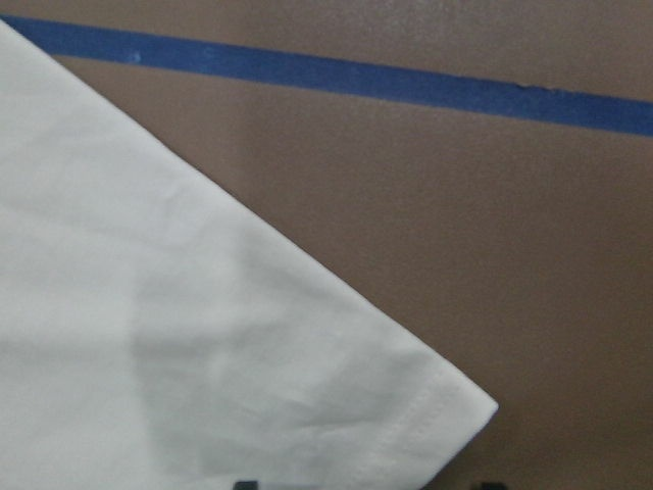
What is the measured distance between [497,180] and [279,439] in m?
0.105

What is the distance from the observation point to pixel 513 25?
0.141m

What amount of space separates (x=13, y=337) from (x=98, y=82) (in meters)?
0.087

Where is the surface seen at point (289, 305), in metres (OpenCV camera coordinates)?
(-0.012, 0.019, 0.147)

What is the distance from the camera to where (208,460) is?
0.150m

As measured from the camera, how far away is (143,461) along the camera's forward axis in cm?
15.1

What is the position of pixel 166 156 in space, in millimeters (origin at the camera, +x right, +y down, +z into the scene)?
(-50, -27, 147)

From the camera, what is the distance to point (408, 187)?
0.145 metres

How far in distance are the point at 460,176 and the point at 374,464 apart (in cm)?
9.3

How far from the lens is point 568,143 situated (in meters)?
0.142

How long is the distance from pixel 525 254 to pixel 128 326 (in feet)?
0.415

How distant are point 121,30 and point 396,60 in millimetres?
86

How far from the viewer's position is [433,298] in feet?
0.481

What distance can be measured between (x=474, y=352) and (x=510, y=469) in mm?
39

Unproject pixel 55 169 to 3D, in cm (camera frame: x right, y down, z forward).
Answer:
(-8.7, -2.3, 15.0)

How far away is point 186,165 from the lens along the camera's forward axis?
5.80 inches

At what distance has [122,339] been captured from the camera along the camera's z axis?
0.150m

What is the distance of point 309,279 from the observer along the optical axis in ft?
0.481
